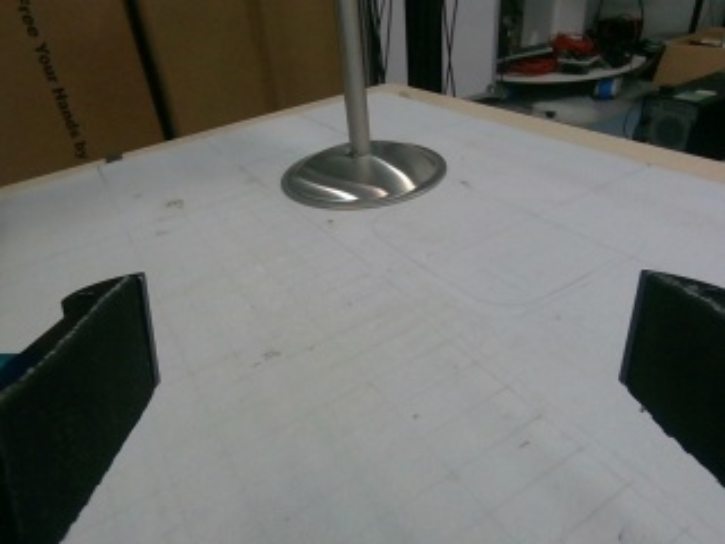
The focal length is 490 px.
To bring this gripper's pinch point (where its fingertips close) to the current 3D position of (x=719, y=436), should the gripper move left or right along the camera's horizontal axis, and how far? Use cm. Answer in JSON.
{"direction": "right", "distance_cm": 5.1}

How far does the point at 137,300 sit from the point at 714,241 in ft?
1.058

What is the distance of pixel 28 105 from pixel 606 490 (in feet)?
5.951

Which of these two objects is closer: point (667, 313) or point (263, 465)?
point (667, 313)

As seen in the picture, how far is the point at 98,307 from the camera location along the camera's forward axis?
71 mm

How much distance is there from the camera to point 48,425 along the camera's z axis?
0.059 metres

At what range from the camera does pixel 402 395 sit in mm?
219

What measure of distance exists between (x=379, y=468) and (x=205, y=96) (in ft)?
5.318

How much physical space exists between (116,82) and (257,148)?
129.3 cm

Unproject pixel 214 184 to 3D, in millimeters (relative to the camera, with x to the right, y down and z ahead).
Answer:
(-146, -86, 477)

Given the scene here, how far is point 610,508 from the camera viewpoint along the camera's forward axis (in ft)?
0.547

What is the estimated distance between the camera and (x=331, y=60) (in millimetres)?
1681

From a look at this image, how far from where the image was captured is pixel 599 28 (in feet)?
10.392

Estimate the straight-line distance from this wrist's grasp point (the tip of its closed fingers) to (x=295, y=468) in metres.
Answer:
0.109

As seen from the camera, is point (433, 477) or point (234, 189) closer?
point (433, 477)

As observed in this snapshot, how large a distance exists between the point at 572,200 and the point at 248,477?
0.290 meters

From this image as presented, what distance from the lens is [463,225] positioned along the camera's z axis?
34.6cm

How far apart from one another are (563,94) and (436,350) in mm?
3216

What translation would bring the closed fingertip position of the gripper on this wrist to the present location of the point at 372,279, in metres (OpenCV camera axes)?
(0.004, -0.004, 0.188)

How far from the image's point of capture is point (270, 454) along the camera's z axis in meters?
0.199

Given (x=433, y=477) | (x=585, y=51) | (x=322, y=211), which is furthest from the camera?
(x=585, y=51)

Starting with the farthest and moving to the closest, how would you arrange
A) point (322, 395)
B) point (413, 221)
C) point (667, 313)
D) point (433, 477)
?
point (413, 221)
point (322, 395)
point (433, 477)
point (667, 313)

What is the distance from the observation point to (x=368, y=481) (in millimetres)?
184

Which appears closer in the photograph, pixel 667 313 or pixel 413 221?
pixel 667 313

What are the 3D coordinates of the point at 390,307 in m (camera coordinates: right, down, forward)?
(0.015, 0.020, 0.275)

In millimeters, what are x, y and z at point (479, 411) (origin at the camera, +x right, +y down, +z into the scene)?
(48, 58, 207)

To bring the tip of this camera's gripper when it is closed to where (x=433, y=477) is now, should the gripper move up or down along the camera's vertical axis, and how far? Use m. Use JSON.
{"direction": "down", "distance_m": 0.067}
